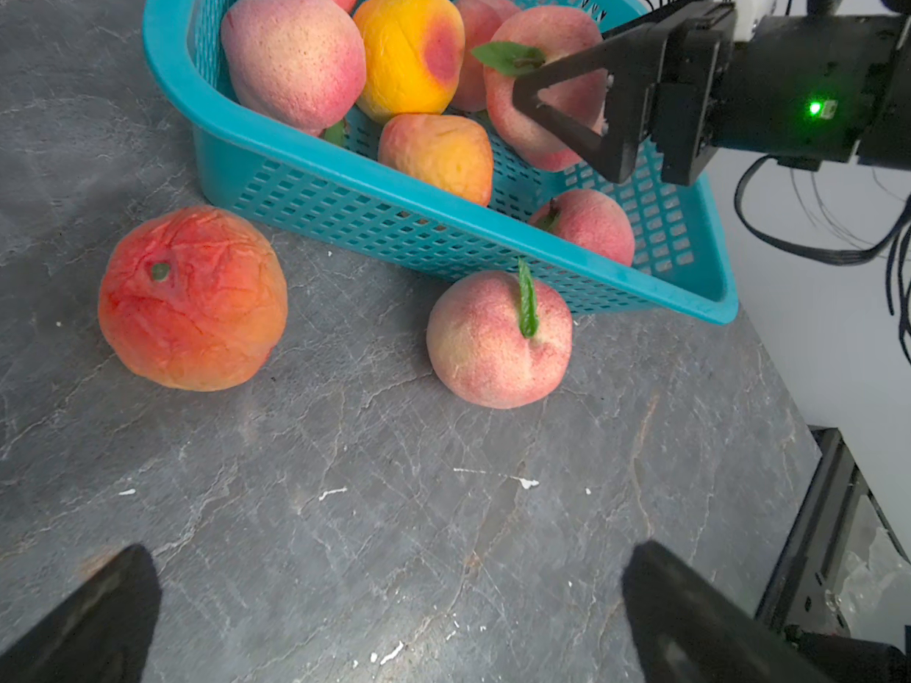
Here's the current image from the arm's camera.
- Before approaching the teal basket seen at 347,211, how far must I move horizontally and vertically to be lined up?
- Left 2.0 cm, then up 1.0 cm
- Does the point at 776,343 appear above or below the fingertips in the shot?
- Above
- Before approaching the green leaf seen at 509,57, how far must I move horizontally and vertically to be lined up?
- Right 7.0 cm, then up 6.9 cm
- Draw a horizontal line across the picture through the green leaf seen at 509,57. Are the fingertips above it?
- No
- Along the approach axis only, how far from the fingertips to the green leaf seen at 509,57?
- ~24.9 cm
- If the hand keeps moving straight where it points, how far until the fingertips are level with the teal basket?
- ~16.4 cm
